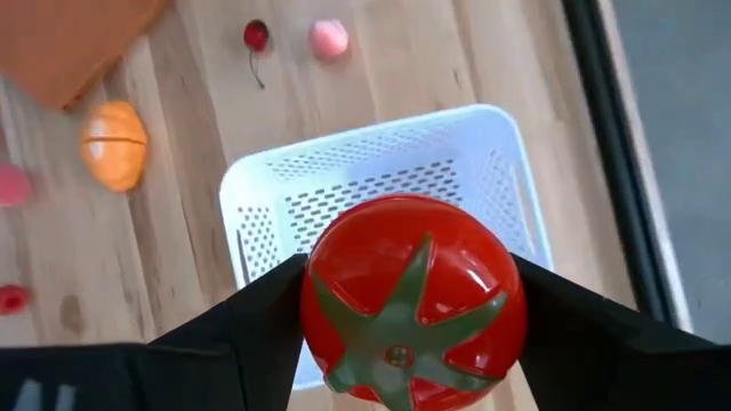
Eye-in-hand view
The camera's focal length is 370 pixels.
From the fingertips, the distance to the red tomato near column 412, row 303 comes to 3.2cm.
